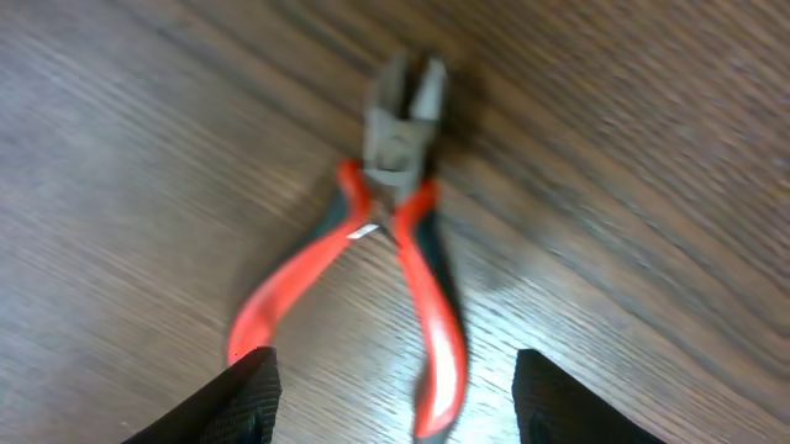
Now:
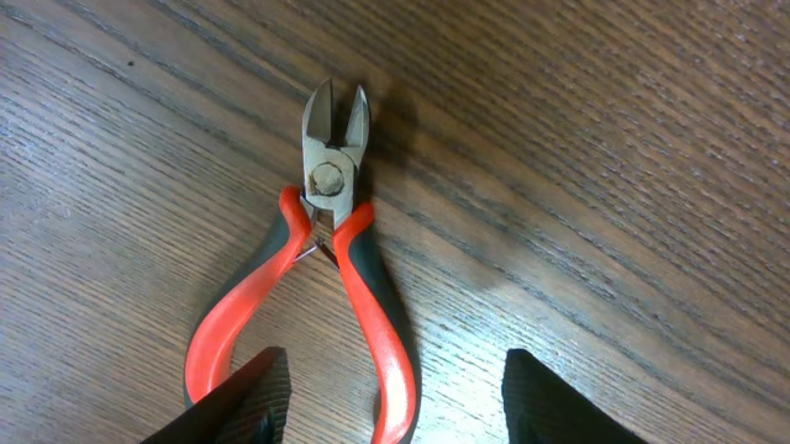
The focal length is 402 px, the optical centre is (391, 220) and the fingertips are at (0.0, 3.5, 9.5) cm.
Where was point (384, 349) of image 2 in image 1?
[437, 335]
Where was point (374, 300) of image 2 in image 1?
[432, 284]
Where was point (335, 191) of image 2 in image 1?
[400, 167]
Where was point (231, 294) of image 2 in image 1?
[280, 271]
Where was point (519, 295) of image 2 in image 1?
[576, 282]
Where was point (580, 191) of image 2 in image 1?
[651, 177]
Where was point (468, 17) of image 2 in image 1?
out of view
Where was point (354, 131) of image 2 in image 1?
[425, 103]
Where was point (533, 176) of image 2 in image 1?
[603, 159]
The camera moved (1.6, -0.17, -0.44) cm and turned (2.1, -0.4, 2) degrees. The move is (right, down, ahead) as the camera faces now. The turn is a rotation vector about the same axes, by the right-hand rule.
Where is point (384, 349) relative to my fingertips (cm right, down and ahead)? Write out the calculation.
In image 1: (437, 335)
Lens distortion: small
With the camera's turn undone = (437, 335) rotated by (-2.1, 0.4, -2) degrees = (445, 349)
Shift in x = 445 − 384 = 61 px
Pixels from centre = 445 − 391 = 54 px
Depth = (focal length × move right − pixels from centre × move ahead) ÷ shift = (402 × 1.6 − 54 × (-0.44)) ÷ 61 = (643.2 − (-23.76)) ÷ 61 = 666.96 ÷ 61 = 10.9 cm
Right of the camera = (x − centre x) × depth ÷ focal length = (384 − 391) × 10.9 ÷ 402 = -0.2 cm
Down from the camera = (y − centre y) × depth ÷ focal length = (349 − 220) × 10.9 ÷ 402 = 3.5 cm
From the fingertips = (right, down, depth) − fingertips = (-0.2, 3.5, 10.9) − (0.0, 3.5, 9.5) = (-0.2, 0.0, 1.4) cm
Would closing now pinch that exact spot? maybe
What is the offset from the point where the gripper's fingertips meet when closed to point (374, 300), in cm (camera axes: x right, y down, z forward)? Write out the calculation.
In image 1: (432, 284)
Lens distortion: small
With the camera's turn undone = (432, 284) rotated by (-2.1, 0.4, -2) degrees = (438, 298)
Shift in x = 438 − 374 = 64 px
Pixels from centre = 438 − 391 = 47 px
Depth = (focal length × move right − pixels from centre × move ahead) ÷ shift = (402 × 1.6 − 47 × (-0.44)) ÷ 64 = (643.2 − (-20.68)) ÷ 64 = 663.88 ÷ 64 = 10.4 cm
Right of the camera = (x − centre x) × depth ÷ focal length = (374 − 391) × 10.4 ÷ 402 = -0.4 cm
Down from the camera = (y − centre y) × depth ÷ focal length = (300 − 220) × 10.4 ÷ 402 = 2.1 cm
From the fingertips = (right, down, depth) − fingertips = (-0.4, 2.1, 10.4) − (0.0, 3.5, 9.5) = (-0.4, -1.4, 0.9) cm
Would closing now pinch that exact spot? maybe
